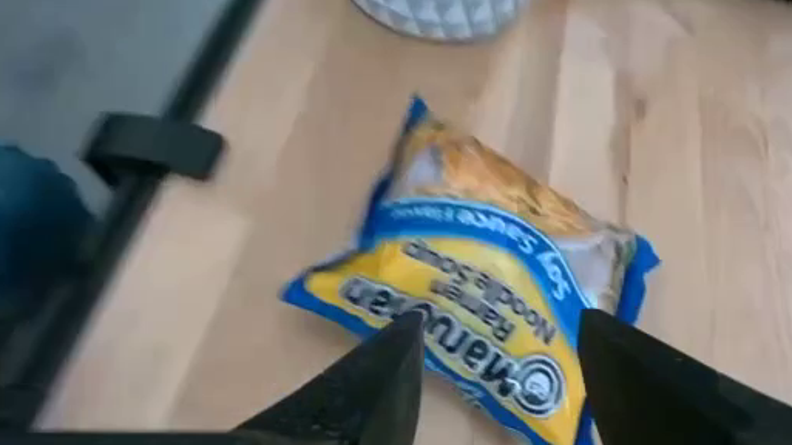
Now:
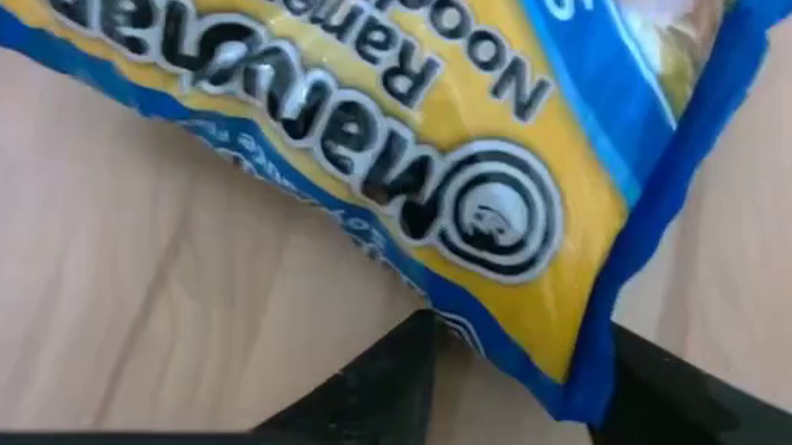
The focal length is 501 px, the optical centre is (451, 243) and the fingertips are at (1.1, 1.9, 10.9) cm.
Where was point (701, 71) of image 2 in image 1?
[616, 306]
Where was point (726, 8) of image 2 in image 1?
[625, 270]
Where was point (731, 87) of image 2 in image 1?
[632, 309]
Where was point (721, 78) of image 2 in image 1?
[627, 305]
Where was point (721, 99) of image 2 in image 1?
[629, 316]
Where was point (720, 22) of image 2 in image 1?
[623, 277]
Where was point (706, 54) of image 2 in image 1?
[617, 298]
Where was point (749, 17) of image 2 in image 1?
[635, 271]
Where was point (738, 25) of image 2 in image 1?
[631, 276]
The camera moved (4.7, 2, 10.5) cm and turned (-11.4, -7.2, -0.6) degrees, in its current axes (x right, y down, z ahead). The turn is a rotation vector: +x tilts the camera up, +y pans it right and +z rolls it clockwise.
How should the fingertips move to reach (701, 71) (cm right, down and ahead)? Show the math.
Same point in image 1: (616, 306)
Lens distortion: small
With the camera's turn undone = (616, 306) rotated by (11.4, 7.2, 0.6) degrees = (688, 209)
Shift in y = 209 − 71 = 138 px
Pixels from centre = 209 − 243 = -34 px
Depth = (focal length × move down − pixels from centre × move ahead) ÷ shift = (501 × 2 − (-34) × 10.5) ÷ 138 = (1002 − (-357)) ÷ 138 = 1359 ÷ 138 = 9.8 cm
Right of the camera = (x − centre x) × depth ÷ focal length = (701 − 451) × 9.8 ÷ 501 = 4.9 cm
Down from the camera = (y − centre y) × depth ÷ focal length = (71 − 243) × 9.8 ÷ 501 = -3.4 cm
Offset = (right, down, depth) − fingertips = (4.9, -3.4, 9.8) − (1.1, 1.9, 10.9) = (3.8, -5.3, -1.1) cm
Would the fingertips close on that exact spot? no
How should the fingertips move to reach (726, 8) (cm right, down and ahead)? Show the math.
Same point in image 1: (625, 270)
Lens distortion: small
With the camera's turn undone = (625, 270) rotated by (11.4, 7.2, 0.6) degrees = (702, 171)
Shift in y = 171 − 8 = 163 px
Pixels from centre = 171 − 243 = -72 px
Depth = (focal length × move down − pixels from centre × move ahead) ÷ shift = (501 × 2 − (-72) × 10.5) ÷ 163 = (1002 − (-756)) ÷ 163 = 1758 ÷ 163 = 10.8 cm
Right of the camera = (x − centre x) × depth ÷ focal length = (726 − 451) × 10.8 ÷ 501 = 5.9 cm
Down from the camera = (y − centre y) × depth ÷ focal length = (8 − 243) × 10.8 ÷ 501 = -5.1 cm
Offset = (right, down, depth) − fingertips = (5.9, -5.1, 10.8) − (1.1, 1.9, 10.9) = (4.8, -7.0, -0.1) cm
Would the fingertips close on that exact spot? no
